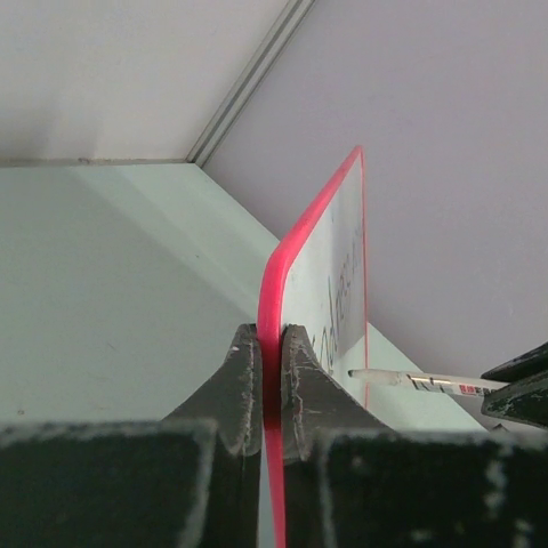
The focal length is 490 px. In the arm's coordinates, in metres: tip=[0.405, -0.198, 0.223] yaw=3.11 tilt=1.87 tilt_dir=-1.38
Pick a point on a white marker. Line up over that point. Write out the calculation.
White marker: at (451, 387)
Going straight down, the gripper lands at: (276, 337)
Error right in the picture ≈ 0.140 m
Error up in the picture ≈ 0.094 m (as if seen from straight overhead; perspective puts the point's pixel below the landing spot)
Picture right, in the arm's axes = (cos(yaw), sin(yaw)) = (cos(3.11), sin(3.11)) = (-1.000, 0.032)
Picture up, in the arm's axes = (-sin(yaw), cos(yaw)) = (-0.032, -1.000)
Move = error right × picture right + error up × picture up = 0.140 × (-1.000, 0.032) + 0.094 × (-0.032, -1.000) = (-0.143, -0.090) m
Target = tip + move = (0.405, -0.198) + (-0.143, -0.090) = (0.262, -0.288) m
Length of the move = √((-0.143)² + (-0.090)²) = 0.169 m
Already lined up (within 0.02 m)? 0.169 ≥ 0.02, so no
